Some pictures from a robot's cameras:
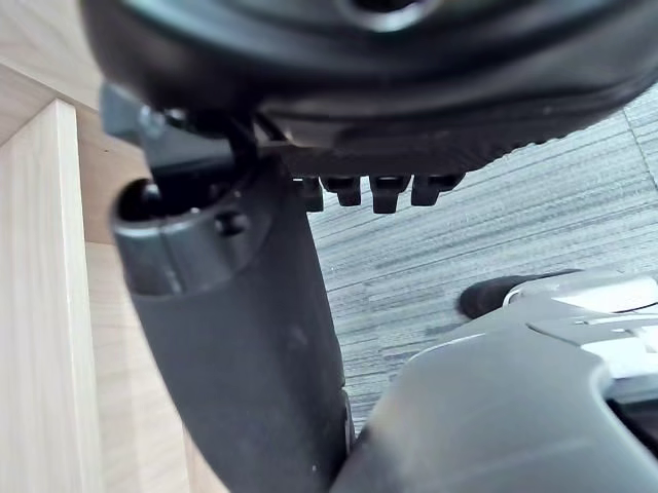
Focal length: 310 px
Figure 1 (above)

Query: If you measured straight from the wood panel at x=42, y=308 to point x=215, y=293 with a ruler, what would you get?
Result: 340 mm
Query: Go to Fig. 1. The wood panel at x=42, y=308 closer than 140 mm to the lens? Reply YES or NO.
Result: NO
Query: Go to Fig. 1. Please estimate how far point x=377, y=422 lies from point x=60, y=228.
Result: 337 mm
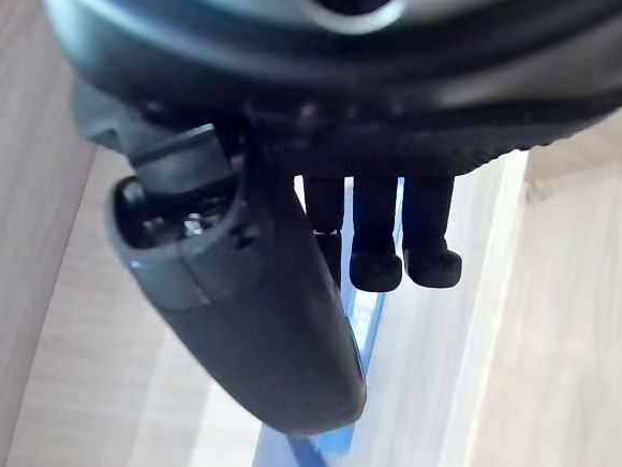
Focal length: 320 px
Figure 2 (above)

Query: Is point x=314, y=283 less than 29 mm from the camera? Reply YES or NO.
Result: NO
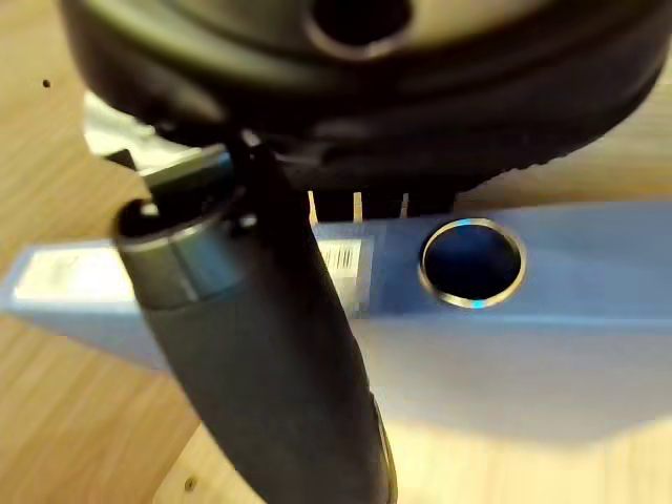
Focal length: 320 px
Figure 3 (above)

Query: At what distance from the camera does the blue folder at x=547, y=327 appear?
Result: 91 mm
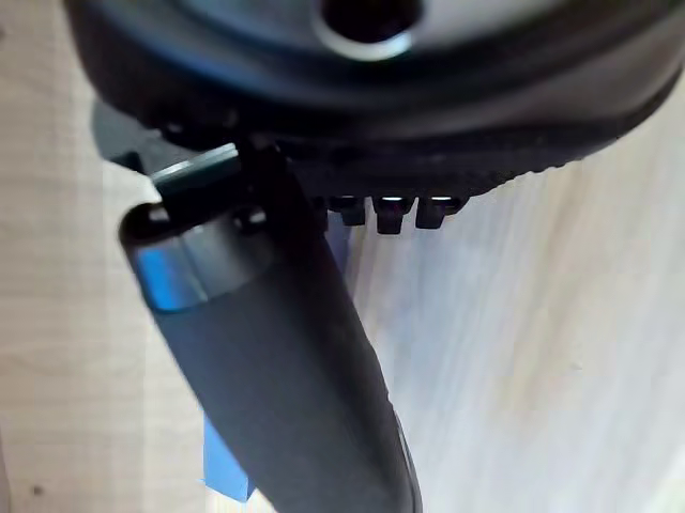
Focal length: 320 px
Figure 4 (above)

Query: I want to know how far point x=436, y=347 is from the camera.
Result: 201 mm
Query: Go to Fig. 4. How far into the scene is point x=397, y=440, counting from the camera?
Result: 80 mm
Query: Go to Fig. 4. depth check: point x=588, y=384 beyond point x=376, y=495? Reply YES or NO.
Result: YES
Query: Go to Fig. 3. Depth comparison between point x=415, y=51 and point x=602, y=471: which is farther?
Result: point x=602, y=471
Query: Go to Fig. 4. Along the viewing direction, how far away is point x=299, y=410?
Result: 60 mm
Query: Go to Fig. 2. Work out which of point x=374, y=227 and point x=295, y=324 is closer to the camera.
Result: point x=295, y=324
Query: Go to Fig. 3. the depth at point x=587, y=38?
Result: 37 mm
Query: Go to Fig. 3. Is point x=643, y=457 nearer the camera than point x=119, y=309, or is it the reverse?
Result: point x=119, y=309
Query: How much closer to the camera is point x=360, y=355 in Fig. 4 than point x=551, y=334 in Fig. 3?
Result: 27 mm
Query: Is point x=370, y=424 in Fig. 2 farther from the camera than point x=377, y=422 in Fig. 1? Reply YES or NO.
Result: YES
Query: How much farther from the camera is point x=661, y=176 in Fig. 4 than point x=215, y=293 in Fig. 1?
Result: 57 mm
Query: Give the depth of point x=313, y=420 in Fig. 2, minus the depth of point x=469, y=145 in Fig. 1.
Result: 23 mm
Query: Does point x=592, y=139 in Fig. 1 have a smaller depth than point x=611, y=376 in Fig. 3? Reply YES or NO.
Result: NO
